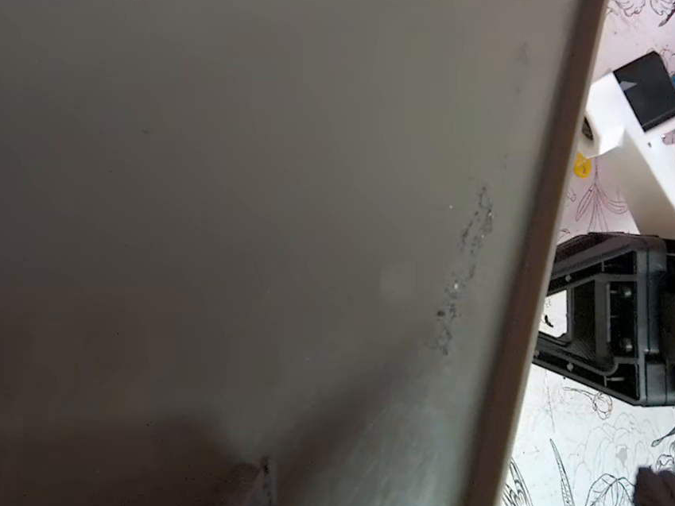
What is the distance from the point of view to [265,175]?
11.7cm

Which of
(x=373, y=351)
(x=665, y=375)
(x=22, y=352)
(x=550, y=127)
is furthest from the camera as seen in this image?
(x=665, y=375)

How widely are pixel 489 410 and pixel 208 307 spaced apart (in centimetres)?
6.8

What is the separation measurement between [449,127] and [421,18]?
0.092 ft

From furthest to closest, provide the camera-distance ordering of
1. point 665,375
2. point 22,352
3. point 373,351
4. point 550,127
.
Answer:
point 665,375 > point 550,127 > point 373,351 > point 22,352

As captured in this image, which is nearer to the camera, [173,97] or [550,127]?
[173,97]

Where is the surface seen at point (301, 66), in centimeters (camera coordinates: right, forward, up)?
(-0.7, 12.2, 4.0)

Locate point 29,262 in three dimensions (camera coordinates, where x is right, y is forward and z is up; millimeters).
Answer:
(-49, 102, -1)

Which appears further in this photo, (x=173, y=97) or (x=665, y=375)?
(x=665, y=375)

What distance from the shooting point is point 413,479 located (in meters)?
0.12

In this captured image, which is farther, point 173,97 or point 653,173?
point 653,173

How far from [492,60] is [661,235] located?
0.17 metres

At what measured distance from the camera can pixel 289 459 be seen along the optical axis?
112 millimetres

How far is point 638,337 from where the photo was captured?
21.7 cm

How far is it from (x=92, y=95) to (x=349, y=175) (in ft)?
0.16

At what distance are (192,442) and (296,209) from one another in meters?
0.04

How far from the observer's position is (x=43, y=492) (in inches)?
3.90

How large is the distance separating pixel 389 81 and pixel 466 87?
0.02 meters

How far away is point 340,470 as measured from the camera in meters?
0.12

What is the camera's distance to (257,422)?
11.1 centimetres

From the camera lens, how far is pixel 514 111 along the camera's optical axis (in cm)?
14.3

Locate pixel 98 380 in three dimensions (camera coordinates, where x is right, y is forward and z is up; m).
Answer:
(-0.038, 0.103, -0.019)

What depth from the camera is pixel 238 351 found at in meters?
0.11
